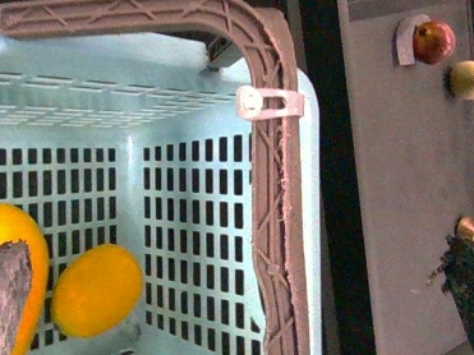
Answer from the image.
Question: Which way in the image, up or down, should the robot move the basket at (x=191, y=179) to put it at the plump yellow-orange oval fruit at (x=97, y=291)?
Answer: Down

Question: To reach the basket at (x=191, y=179), does the plump yellow-orange oval fruit at (x=97, y=291) need to go left or right, judging by the image?
Answer: Right

